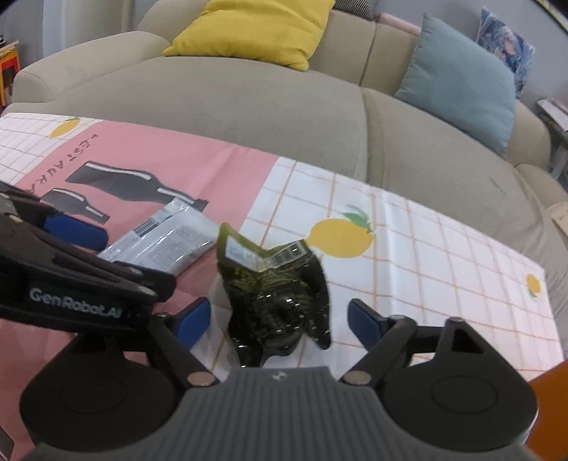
[request] What is the range offset of the spot at (335,222) behind the dark green crinkled snack bag at (275,294)? Answer in a sentence.
[reply] With the dark green crinkled snack bag at (275,294) set to zero depth, the spot at (335,222) sits at 11.8 cm.
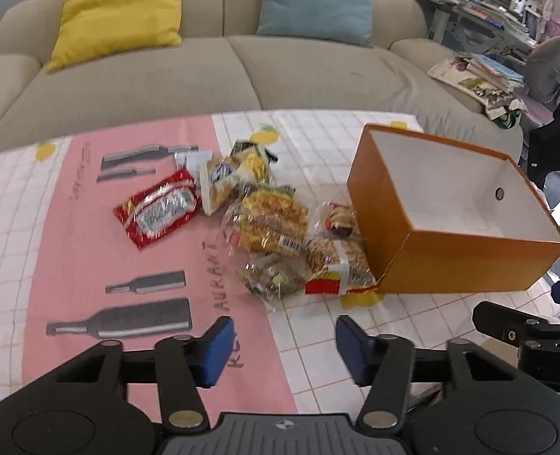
[request] What is the range offset of the snack packets at (269,224) behind the spot at (250,404)? Answer in a sentence.
[reply] With the spot at (250,404) set to zero depth, the snack packets at (269,224) sits at 10.1 cm.
